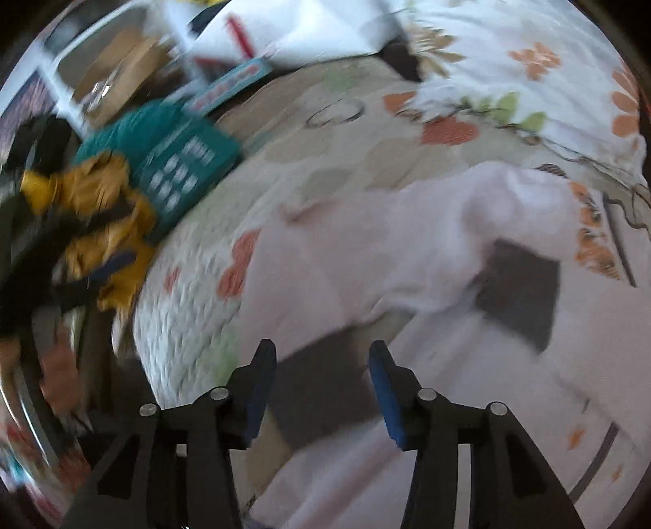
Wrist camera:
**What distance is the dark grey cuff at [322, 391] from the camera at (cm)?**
around 17.0 centimeters

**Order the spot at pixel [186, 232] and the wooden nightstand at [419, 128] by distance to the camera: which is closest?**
This image doesn't seem to have a wooden nightstand in it.

